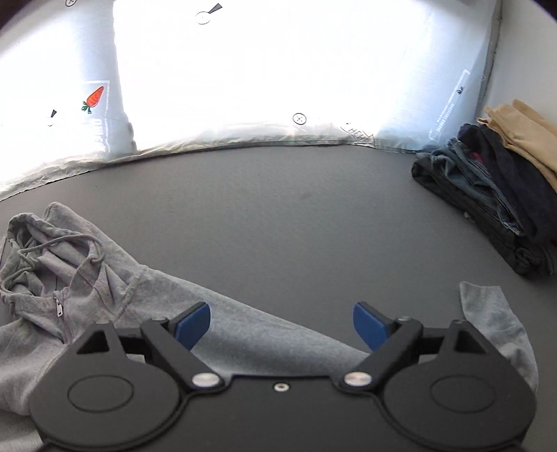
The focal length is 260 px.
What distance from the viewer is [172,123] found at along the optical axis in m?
0.460

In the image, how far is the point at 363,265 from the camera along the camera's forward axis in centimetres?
31.5

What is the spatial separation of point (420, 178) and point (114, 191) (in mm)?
598

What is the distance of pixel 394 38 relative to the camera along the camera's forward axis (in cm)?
38.2

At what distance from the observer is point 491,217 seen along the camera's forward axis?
0.348 meters

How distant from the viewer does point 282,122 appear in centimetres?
52.6

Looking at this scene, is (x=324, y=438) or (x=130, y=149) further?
(x=130, y=149)

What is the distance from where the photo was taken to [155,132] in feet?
1.519

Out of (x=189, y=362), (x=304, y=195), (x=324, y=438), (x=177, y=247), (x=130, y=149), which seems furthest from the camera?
(x=130, y=149)

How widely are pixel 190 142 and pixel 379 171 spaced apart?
39.5 centimetres

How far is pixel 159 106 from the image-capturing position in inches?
16.71

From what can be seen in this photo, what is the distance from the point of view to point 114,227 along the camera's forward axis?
337 mm

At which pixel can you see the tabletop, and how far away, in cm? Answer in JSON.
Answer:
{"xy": [279, 215], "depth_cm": 37.3}

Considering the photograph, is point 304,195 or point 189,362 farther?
point 304,195

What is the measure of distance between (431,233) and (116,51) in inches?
25.75

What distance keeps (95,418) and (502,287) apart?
1.514ft

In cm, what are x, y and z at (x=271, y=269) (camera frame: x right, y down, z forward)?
(-1.6, 3.3, 30.3)

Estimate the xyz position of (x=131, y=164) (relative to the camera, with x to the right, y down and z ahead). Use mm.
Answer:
(-332, -168, 473)
